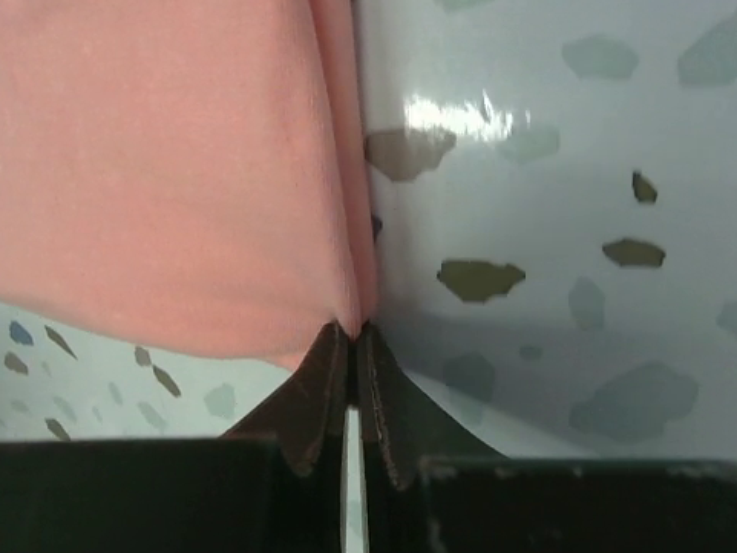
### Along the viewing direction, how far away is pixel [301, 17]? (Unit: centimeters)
10.9 centimeters

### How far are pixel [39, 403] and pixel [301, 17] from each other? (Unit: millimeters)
248 millimeters

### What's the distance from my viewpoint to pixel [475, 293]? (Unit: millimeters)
130 millimeters

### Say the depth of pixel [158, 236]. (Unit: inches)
6.1 inches

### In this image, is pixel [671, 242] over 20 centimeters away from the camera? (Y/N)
N

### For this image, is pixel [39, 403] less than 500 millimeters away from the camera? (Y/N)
Y

